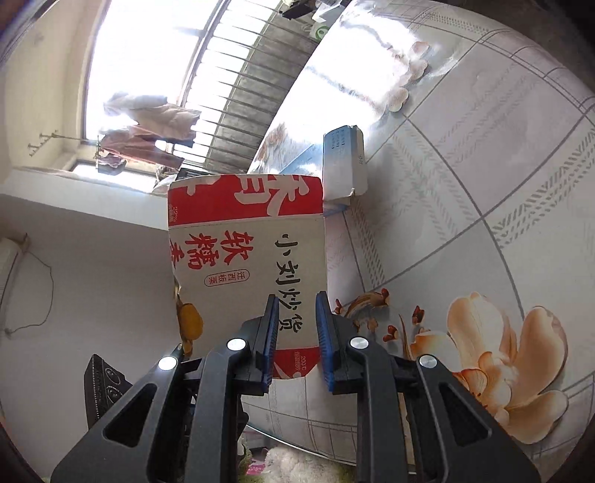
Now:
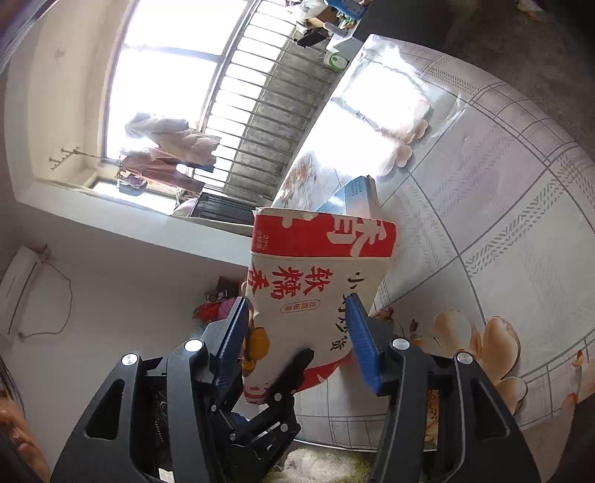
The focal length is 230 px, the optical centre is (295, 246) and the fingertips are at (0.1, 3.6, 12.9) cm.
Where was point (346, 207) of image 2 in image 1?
[323, 163]
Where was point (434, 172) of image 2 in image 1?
[439, 114]
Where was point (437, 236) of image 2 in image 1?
[449, 192]
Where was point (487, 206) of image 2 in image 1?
[516, 153]
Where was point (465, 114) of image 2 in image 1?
[475, 52]
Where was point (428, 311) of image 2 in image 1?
[440, 296]
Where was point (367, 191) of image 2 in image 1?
[351, 142]
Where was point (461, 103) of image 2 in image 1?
[468, 42]
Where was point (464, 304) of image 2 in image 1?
[493, 287]
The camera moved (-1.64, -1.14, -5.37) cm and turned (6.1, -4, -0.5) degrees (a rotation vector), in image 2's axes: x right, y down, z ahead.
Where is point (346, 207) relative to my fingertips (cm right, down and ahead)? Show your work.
Same point in image 1: (323, 163)
Lens distortion: too large to triangulate
Depth: about 24.8 cm
Right of the camera = (x - centre x) * depth / focal length = (346 - 295) * 24.8 / 230 = 5.5 cm
Down from the camera = (y - centre y) * depth / focal length = (207 - 246) * 24.8 / 230 = -4.2 cm
From the fingertips = (right, down, depth) - fingertips = (5.5, -4.2, 24.8) - (0.1, 3.6, 12.9) = (5.4, -7.8, 11.9) cm
Between the fingers? no
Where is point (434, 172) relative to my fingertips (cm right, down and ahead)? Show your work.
Same point in image 1: (439, 114)
Lens distortion: too large to triangulate
Depth: about 17.0 cm
Right of the camera: about 12.3 cm
Down from the camera: about -6.5 cm
From the fingertips = (right, down, depth) - fingertips = (12.3, -6.5, 17.0) - (0.1, 3.6, 12.9) = (12.2, -10.1, 4.1) cm
Between the fingers? no
